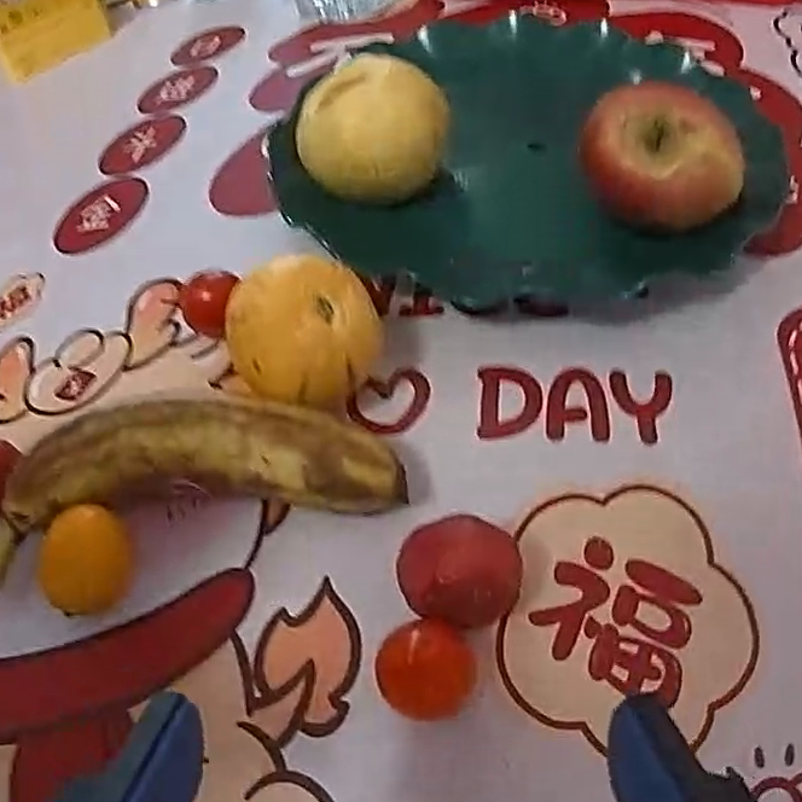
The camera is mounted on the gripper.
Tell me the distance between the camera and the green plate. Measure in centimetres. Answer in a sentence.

The camera's distance to the green plate comes out to 29.5 cm.

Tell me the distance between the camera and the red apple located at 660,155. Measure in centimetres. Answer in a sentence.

The camera's distance to the red apple located at 660,155 comes out to 24.6 cm.

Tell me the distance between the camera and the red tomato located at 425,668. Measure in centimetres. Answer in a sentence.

The camera's distance to the red tomato located at 425,668 comes out to 19.2 cm.

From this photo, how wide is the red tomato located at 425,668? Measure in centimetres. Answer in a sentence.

To fit around the red tomato located at 425,668, the fingers should spread 2.7 cm.

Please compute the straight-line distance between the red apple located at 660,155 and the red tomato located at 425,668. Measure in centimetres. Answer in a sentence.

A straight line from the red apple located at 660,155 to the red tomato located at 425,668 would be 20.6 cm long.

